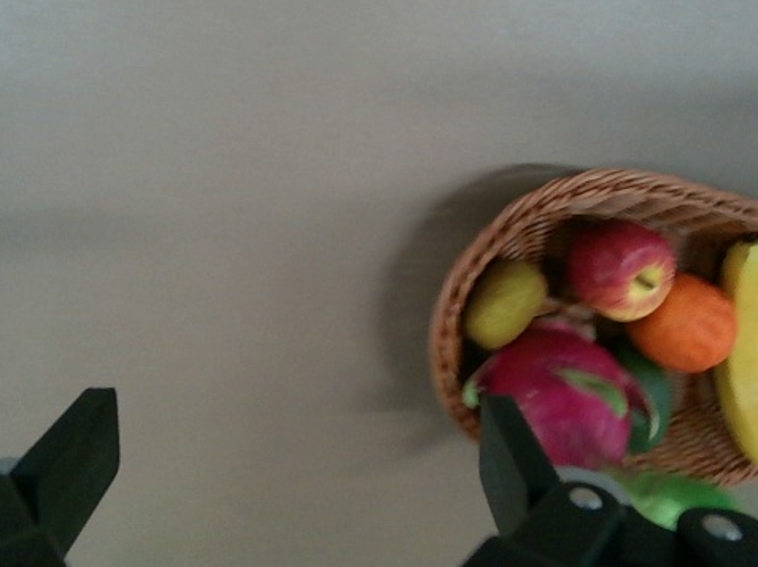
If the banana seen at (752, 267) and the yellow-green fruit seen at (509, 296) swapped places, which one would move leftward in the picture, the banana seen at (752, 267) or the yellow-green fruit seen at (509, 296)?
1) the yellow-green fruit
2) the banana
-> 2)
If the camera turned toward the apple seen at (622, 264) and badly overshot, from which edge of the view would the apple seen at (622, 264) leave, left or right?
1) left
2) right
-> 1)
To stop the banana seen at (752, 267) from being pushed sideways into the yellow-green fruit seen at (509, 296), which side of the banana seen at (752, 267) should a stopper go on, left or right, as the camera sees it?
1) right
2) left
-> 2)
